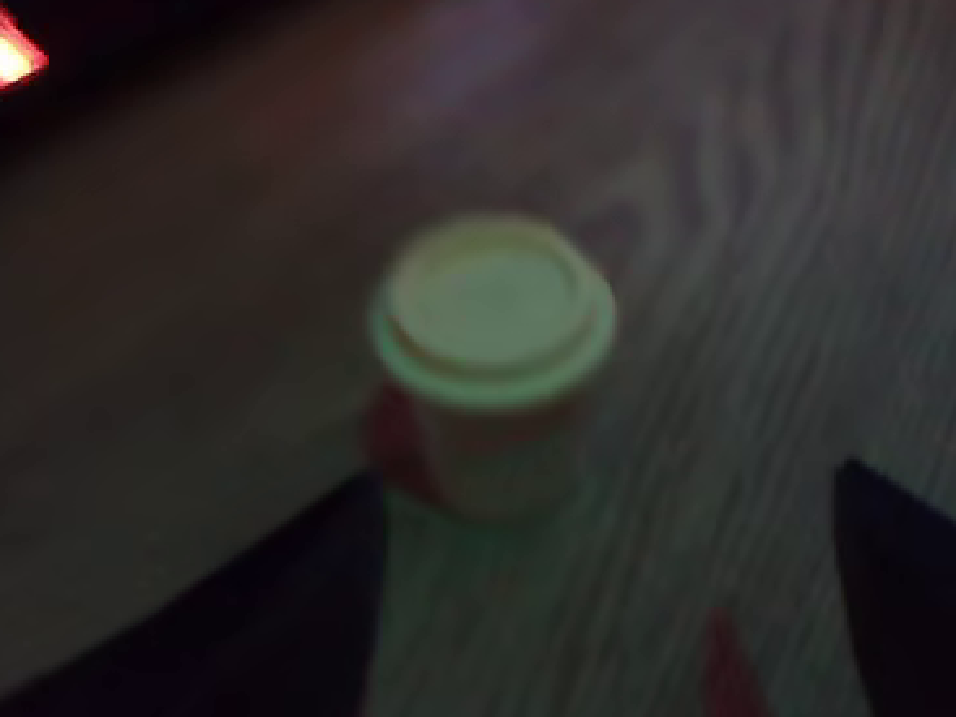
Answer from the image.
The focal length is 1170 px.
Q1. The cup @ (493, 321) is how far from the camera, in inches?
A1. 7.0 inches

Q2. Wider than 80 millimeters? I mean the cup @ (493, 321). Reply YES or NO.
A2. NO

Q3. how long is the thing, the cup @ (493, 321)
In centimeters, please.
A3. 4.9 centimeters

